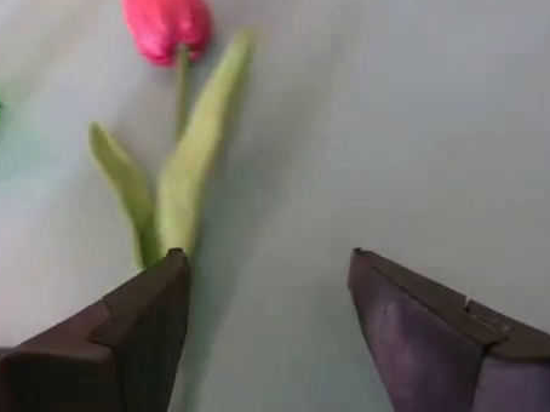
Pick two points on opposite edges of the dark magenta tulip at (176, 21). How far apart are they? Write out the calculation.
Real size ≈ 3.5 cm
Opposite edges: (126, 21), (212, 21)
Size in the image = 212 - 126 = 86 px
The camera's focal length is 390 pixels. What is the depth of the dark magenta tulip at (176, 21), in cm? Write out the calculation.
Distance = focal length · real size / size in the image = 390 · 3.5 / 86 = 15.9 cm
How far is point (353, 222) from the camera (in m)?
0.12
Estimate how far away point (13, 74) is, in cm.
20.5
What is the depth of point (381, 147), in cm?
13.0
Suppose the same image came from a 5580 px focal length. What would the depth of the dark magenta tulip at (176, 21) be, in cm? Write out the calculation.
Distance = focal length · real size / size in the image = 5580 · 3.5 / 86 = 227.1 cm
